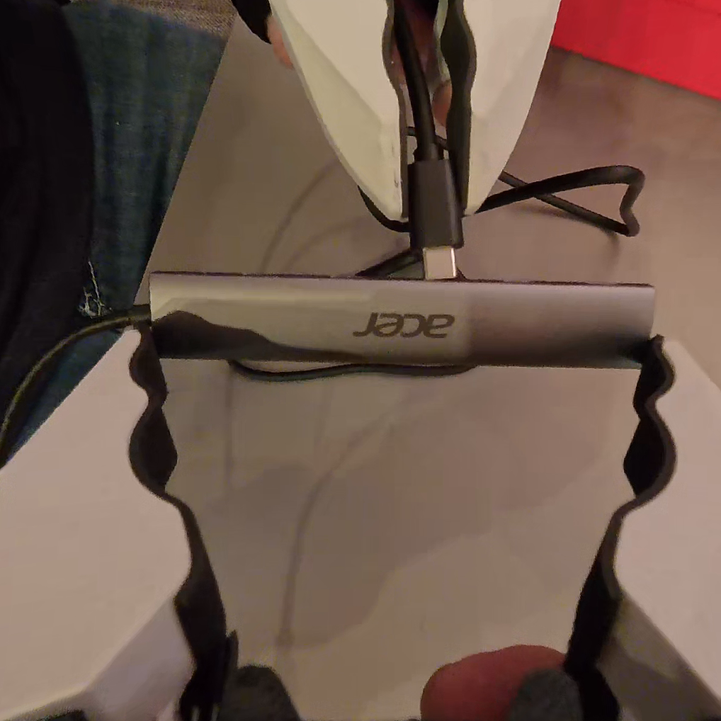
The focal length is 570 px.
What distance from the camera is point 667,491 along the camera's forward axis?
0.264 ft

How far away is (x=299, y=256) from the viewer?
0.31 meters

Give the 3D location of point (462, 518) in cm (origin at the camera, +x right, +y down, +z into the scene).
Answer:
(4.7, 7.2, 25.5)

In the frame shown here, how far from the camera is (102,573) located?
73 millimetres

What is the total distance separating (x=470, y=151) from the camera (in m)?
0.13

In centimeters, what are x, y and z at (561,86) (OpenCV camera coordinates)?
(11.5, -15.5, 32.2)

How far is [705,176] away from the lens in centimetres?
29.3

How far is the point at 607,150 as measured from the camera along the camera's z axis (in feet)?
1.00

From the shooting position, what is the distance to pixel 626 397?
0.26 meters

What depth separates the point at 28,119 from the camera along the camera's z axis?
1.130ft

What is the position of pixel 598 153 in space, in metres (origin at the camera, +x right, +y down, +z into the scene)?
(0.131, -0.112, 0.306)

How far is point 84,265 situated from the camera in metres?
0.35
